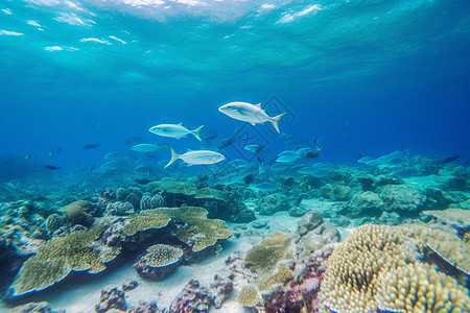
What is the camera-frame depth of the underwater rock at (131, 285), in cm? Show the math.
Edges: (121, 288), (138, 282)
Physical size across the view: about 34.7 cm
Size in the image = sqrt((138 - 121)^2 + (288 - 282)^2) = 18 px
Focal length: about 200 px
Depth = focal length * physical size / size in the image = 200 * 34.7 / 18 = 385.6 cm
